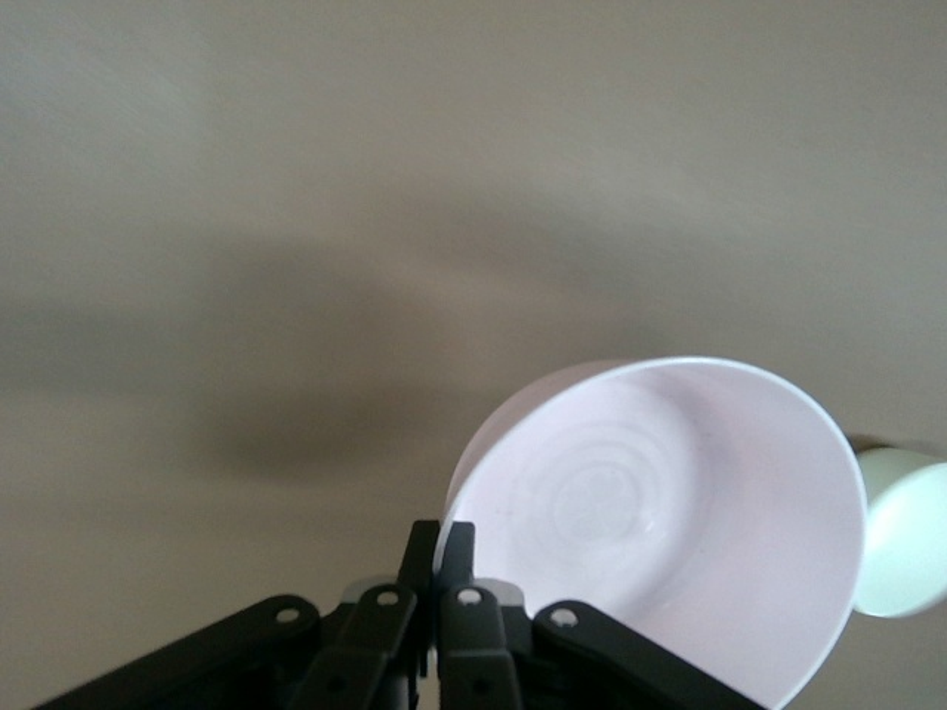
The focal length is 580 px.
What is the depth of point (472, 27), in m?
0.247
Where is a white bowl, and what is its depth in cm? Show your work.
Position in the image: (903, 533)
Opposite edges: (899, 448), (899, 617)
Apparent span = 617 − 448 = 169 px
Actual span ≈ 11.2 cm
Distance from the camera = focal length × actual span ÷ apparent span = 580 × 11.2 ÷ 169 = 38.4 cm
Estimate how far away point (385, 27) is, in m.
0.240
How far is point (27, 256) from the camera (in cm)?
23.4
